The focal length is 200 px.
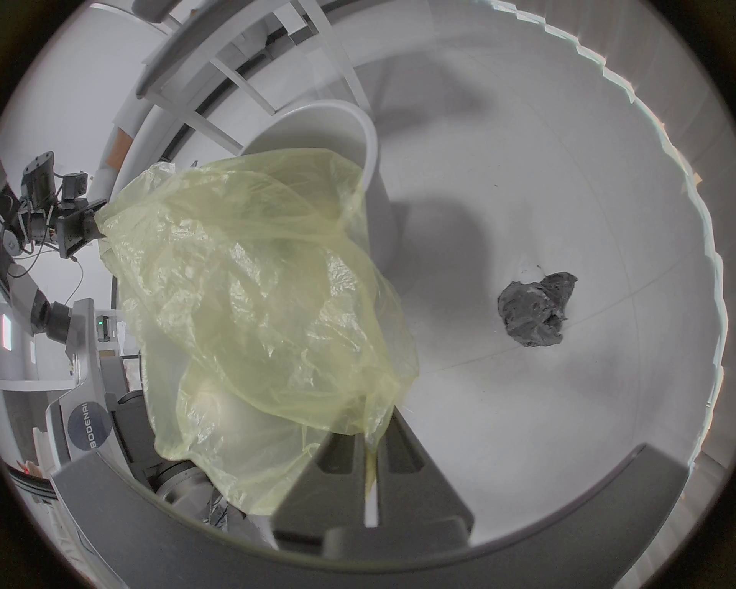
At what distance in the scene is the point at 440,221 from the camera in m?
0.347

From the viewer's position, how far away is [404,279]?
363 millimetres

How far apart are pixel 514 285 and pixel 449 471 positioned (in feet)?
1.251

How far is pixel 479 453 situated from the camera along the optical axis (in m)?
0.291

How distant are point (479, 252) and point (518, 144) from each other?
275 mm

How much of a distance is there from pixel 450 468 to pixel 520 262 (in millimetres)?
419

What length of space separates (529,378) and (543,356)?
46mm

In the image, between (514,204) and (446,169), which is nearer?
(514,204)

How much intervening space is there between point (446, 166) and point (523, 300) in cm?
31.3

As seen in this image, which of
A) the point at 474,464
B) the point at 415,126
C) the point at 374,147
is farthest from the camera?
the point at 415,126

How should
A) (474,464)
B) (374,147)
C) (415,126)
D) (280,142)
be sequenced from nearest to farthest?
1. (374,147)
2. (280,142)
3. (474,464)
4. (415,126)

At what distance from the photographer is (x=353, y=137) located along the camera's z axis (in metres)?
0.196

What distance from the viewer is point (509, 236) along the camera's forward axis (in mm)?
302

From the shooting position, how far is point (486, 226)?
0.317m

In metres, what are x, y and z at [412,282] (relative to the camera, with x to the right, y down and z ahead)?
(0.085, -0.023, 0.359)

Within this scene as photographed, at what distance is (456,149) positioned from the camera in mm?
339

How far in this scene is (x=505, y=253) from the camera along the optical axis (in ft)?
0.996

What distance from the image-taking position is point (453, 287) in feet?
1.096

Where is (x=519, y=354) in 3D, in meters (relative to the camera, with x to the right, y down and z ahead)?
(0.269, 0.106, 0.287)

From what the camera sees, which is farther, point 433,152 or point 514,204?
point 433,152

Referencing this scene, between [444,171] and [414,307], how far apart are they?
0.923ft

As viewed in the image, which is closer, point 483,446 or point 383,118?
point 483,446

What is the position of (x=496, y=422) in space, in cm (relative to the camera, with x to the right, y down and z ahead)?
(24.4, 23.9, 29.0)
